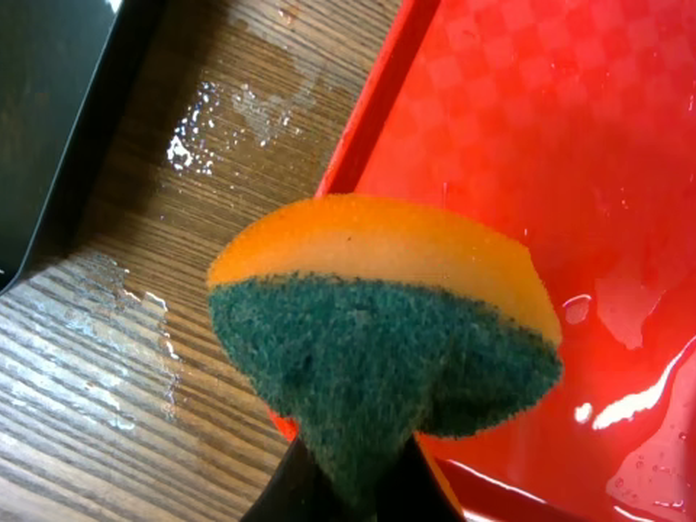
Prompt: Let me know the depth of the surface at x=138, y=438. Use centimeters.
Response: about 20.6 centimeters

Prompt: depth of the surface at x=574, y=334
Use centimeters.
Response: about 21.0 centimeters

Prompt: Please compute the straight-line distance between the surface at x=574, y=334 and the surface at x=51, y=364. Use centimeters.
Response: about 22.9 centimeters

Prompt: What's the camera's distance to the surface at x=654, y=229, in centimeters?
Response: about 20.7 centimeters

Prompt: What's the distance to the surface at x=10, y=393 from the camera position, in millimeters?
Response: about 201 millimeters

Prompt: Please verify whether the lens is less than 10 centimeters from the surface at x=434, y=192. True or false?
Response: false

